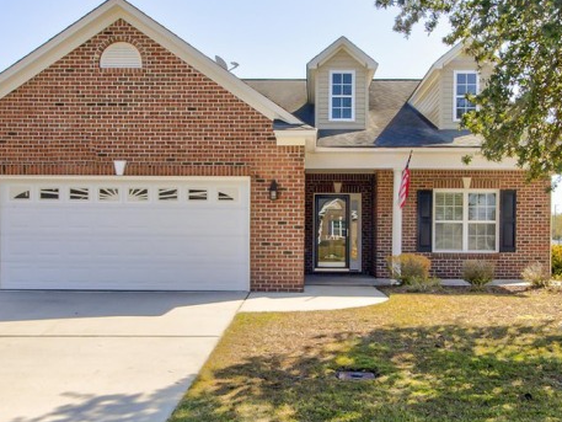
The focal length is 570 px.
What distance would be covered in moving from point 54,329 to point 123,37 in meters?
6.14

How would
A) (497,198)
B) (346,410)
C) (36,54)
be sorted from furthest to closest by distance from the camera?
1. (497,198)
2. (36,54)
3. (346,410)

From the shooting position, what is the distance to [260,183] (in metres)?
11.5

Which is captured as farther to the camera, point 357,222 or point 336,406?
point 357,222

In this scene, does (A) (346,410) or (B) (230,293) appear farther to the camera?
(B) (230,293)

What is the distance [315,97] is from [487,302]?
271 inches

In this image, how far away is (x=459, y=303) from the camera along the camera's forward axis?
34.5 ft

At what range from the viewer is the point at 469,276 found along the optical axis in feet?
42.1

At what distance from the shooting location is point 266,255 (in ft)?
38.2

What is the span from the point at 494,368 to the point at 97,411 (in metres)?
3.97

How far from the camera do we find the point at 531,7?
717 centimetres

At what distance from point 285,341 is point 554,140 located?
5.51m

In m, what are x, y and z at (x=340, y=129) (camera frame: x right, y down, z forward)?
(1.49, -2.05, 14.36)

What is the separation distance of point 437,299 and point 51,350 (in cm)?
705

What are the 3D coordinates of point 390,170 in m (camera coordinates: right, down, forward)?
(2.64, -0.98, 13.77)

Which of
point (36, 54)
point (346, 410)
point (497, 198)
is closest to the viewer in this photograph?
point (346, 410)

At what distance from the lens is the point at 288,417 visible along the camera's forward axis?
14.7 ft

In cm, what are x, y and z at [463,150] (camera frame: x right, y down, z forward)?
(416, -138, 1302)

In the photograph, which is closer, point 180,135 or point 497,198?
point 180,135

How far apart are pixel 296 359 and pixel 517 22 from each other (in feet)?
17.8

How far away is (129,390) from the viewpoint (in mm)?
5227

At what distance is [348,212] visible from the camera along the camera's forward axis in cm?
1515

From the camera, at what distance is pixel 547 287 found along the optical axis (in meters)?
12.6
